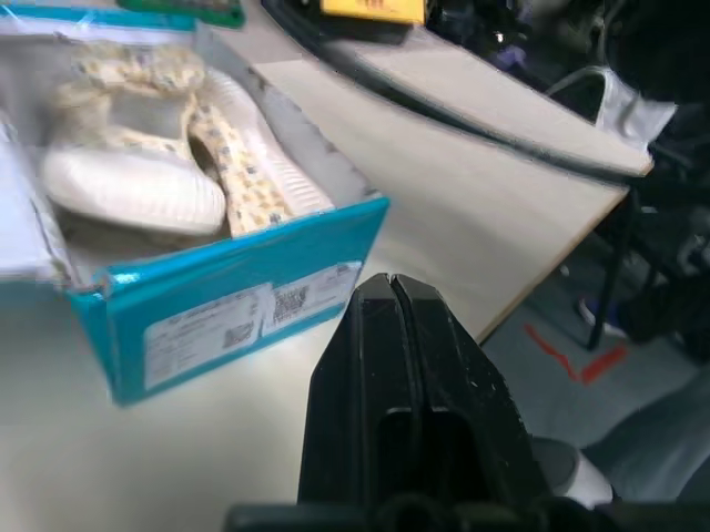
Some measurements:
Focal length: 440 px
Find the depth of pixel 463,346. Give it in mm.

69

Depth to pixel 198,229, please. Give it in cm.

20.1

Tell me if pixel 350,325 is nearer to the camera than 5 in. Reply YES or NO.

YES

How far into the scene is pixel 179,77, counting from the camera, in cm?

23.7

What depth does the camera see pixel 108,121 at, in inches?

8.2

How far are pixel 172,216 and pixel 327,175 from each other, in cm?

8.2

